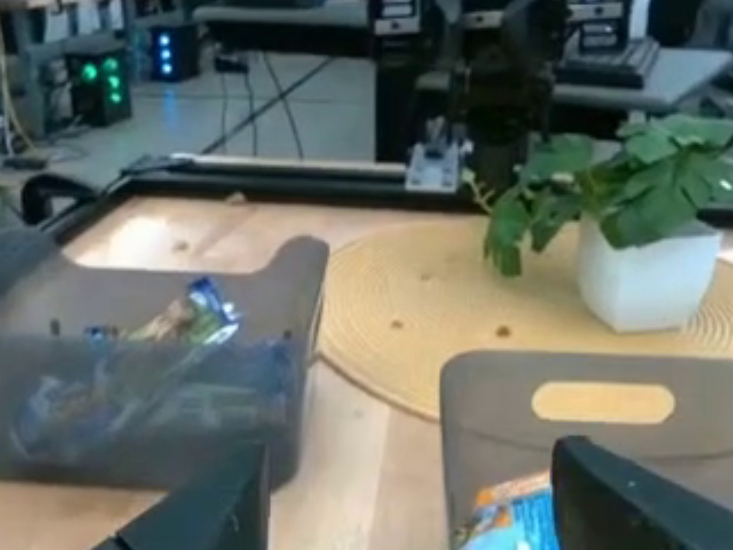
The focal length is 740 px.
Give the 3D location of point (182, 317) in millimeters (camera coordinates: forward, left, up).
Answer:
(393, 99, -23)

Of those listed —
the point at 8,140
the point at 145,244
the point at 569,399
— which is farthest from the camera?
the point at 8,140

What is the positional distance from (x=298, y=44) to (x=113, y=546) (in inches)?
49.71

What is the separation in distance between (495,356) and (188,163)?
0.608 m

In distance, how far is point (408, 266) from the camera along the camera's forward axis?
1.979 feet

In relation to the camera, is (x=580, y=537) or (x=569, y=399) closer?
(x=580, y=537)

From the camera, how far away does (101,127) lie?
4572 millimetres

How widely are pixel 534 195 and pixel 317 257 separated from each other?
0.616 ft

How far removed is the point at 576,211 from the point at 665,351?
107 mm

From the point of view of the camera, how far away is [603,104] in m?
1.032

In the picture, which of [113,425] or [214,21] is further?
[214,21]

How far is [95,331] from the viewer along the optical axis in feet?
1.456

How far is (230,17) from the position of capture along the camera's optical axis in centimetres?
129.6

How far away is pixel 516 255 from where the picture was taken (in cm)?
55.3

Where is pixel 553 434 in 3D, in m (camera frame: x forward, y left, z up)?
(0.312, -0.078, -0.067)

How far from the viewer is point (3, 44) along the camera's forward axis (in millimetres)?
4160

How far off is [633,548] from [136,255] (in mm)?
590

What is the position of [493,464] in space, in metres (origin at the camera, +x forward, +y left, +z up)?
(0.315, -0.054, -0.081)

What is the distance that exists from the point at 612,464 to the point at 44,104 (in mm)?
4777

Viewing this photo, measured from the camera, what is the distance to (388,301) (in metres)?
0.542

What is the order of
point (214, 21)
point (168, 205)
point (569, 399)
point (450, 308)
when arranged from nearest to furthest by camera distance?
point (569, 399)
point (450, 308)
point (168, 205)
point (214, 21)

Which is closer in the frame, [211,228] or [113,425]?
[113,425]

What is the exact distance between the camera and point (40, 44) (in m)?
4.249
